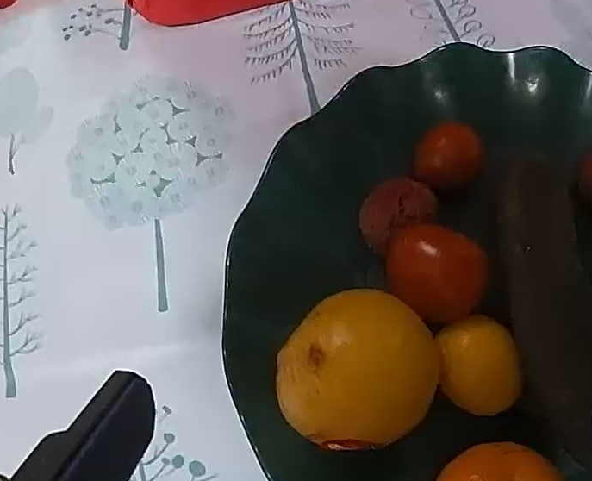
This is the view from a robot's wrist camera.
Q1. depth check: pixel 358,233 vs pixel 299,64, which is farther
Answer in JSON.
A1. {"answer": "pixel 299,64"}

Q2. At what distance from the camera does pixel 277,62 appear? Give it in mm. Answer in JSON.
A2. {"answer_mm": 264}

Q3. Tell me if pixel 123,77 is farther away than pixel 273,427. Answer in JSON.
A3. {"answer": true}

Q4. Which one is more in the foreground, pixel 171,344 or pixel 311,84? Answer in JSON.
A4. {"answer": "pixel 171,344"}

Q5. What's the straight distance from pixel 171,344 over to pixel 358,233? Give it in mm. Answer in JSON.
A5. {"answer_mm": 89}

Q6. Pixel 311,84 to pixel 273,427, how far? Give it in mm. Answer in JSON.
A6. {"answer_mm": 165}

